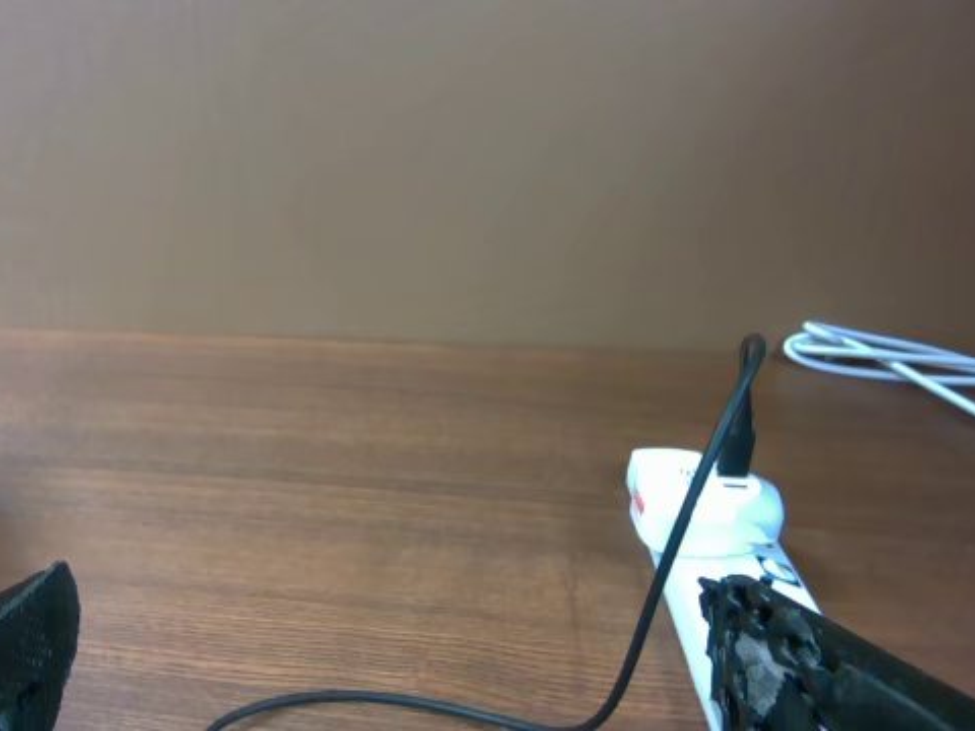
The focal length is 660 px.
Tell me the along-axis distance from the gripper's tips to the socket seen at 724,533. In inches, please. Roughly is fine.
I'd say 8 inches.
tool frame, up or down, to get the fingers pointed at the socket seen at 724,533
Shift down.
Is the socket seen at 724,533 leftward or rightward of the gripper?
I'm going with right.
